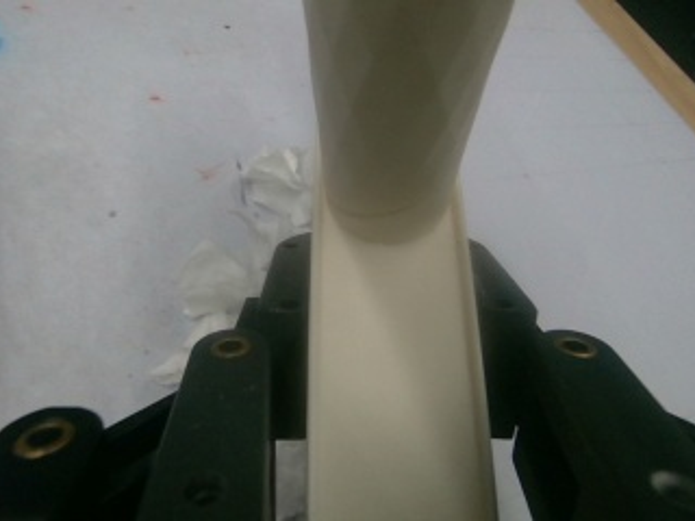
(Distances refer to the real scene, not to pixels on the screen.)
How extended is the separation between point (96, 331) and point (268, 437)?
0.330 ft

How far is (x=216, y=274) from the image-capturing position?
154 mm

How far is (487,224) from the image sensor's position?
0.665 ft

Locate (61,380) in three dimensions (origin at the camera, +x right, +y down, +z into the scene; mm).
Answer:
(-77, 33, 125)

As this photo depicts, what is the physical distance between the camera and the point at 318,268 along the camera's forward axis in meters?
0.087

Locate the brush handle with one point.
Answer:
[389,120]

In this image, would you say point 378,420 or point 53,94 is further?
point 53,94

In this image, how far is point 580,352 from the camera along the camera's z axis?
7.4 centimetres

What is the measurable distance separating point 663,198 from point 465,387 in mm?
235

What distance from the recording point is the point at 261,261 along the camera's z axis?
162 millimetres

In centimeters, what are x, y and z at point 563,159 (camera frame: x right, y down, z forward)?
(11.1, -5.2, 24.4)

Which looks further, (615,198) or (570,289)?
(615,198)

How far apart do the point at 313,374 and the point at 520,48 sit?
287mm

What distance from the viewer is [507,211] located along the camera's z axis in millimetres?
211

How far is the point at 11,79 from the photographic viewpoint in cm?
17.4

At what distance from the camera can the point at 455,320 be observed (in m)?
0.081

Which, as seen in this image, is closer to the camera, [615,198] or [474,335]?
[474,335]

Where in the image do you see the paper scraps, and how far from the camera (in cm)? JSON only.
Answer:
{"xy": [274, 183], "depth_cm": 18.2}

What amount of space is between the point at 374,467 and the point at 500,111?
0.226 meters
